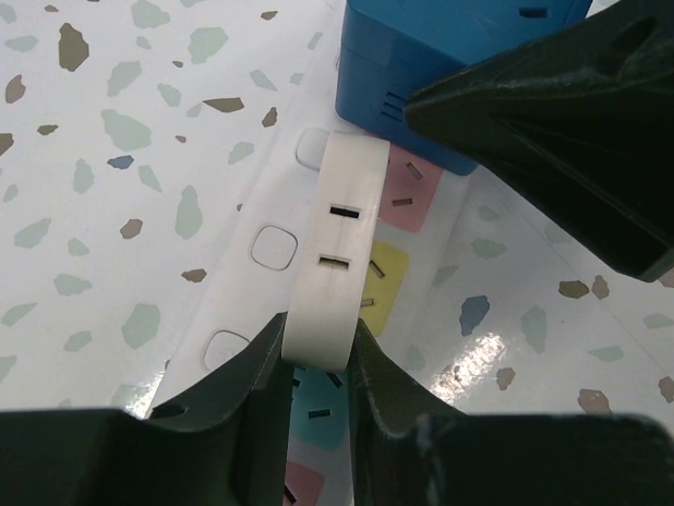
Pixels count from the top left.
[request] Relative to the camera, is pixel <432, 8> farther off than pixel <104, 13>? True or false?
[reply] False.
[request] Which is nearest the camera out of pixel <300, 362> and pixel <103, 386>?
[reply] Pixel <300, 362>.
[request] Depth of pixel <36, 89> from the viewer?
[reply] 19.7 cm.
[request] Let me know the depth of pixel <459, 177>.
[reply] 17.8 cm.
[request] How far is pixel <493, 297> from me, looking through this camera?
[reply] 18.7 cm.
